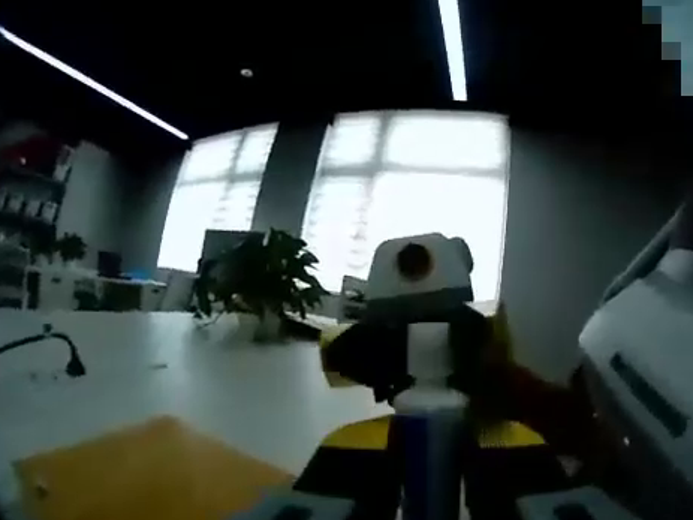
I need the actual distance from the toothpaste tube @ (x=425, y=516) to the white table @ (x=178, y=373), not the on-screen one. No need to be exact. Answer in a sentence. The Euclidean distance from the toothpaste tube @ (x=425, y=516) to the white table @ (x=178, y=373) measures 22 inches.
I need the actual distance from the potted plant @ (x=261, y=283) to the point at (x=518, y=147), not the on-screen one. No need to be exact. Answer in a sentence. The Euclidean distance from the potted plant @ (x=261, y=283) to the point at (x=518, y=147) measures 101 inches.
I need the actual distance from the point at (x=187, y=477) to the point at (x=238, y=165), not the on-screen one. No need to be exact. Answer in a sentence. The Euclidean distance from the point at (x=187, y=477) to the point at (x=238, y=165) measures 158 inches.
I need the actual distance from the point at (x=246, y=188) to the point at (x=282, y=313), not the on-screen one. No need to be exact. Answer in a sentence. The Euclidean distance from the point at (x=246, y=188) to the point at (x=282, y=313) measures 114 inches.
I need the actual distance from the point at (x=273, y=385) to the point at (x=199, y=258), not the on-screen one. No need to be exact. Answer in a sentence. The Euclidean distance from the point at (x=273, y=385) to the point at (x=199, y=258) measures 126 inches.
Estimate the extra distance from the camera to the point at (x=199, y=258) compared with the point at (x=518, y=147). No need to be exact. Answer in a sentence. Measured from the camera, the point at (x=199, y=258) sits behind the point at (x=518, y=147) by 35 inches.
